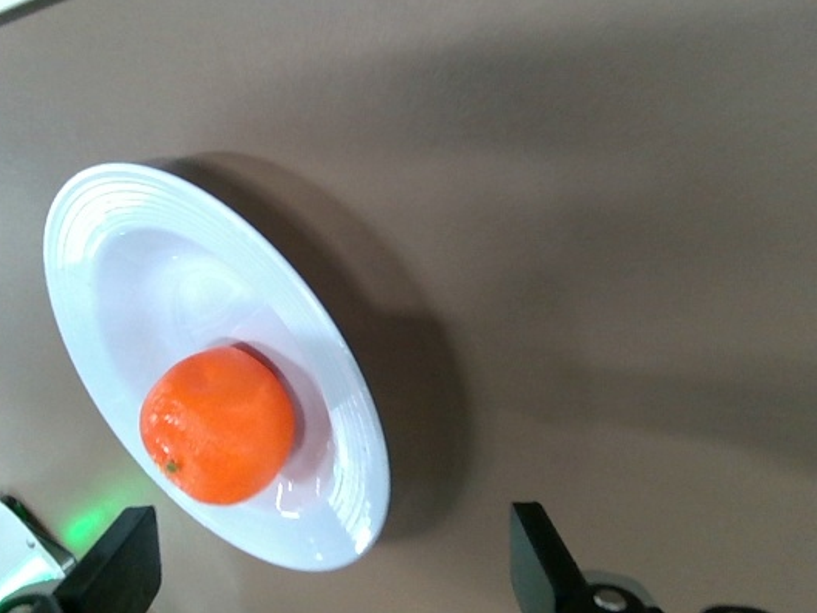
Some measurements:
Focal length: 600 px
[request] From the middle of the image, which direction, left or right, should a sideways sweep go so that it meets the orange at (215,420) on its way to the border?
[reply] left
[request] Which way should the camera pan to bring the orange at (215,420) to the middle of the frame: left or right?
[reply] left
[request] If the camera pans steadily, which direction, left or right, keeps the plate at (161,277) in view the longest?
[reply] left
